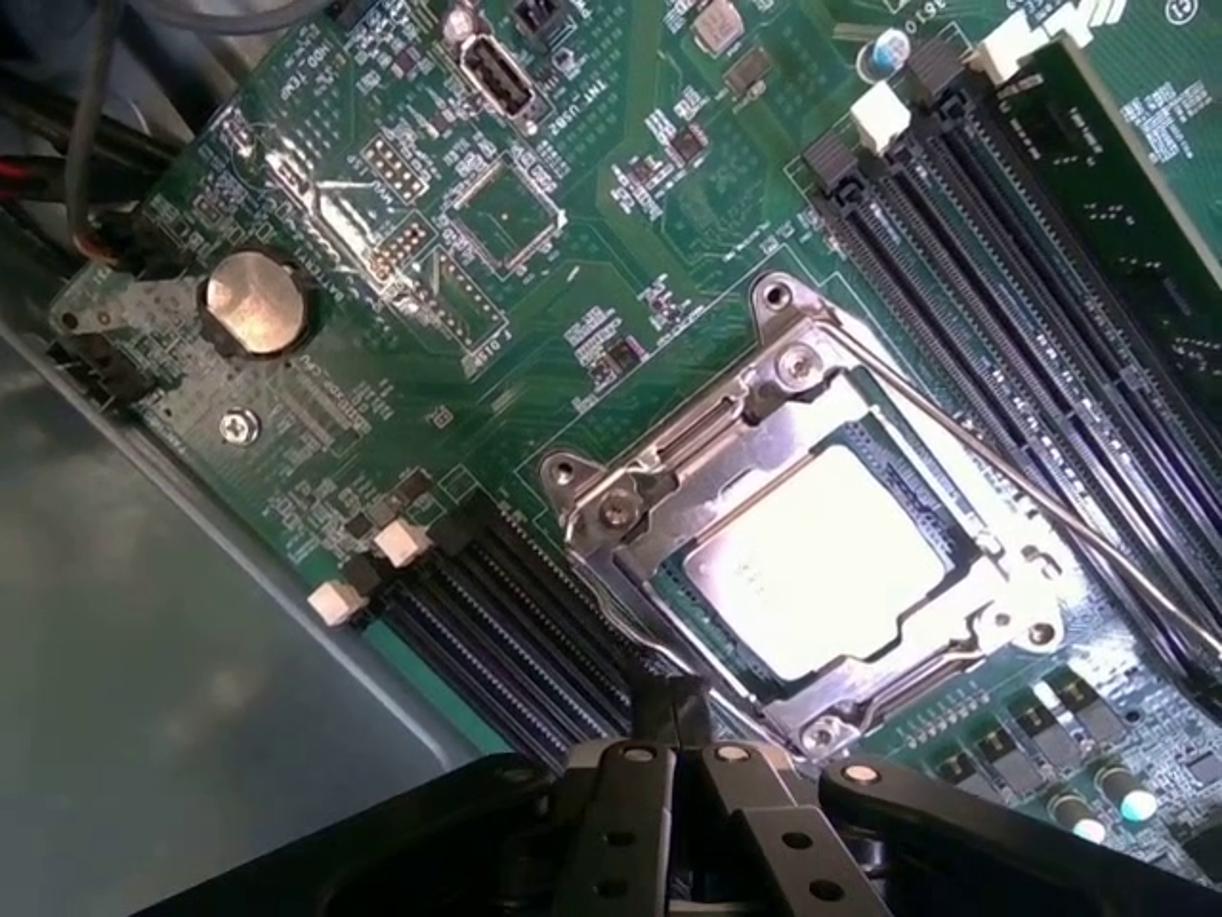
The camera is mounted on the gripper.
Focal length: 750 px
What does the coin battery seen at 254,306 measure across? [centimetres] Just about 2.0 cm.
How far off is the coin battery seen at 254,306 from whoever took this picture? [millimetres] Close to 148 mm.
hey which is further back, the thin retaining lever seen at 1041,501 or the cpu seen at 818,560 The cpu lies farther out.
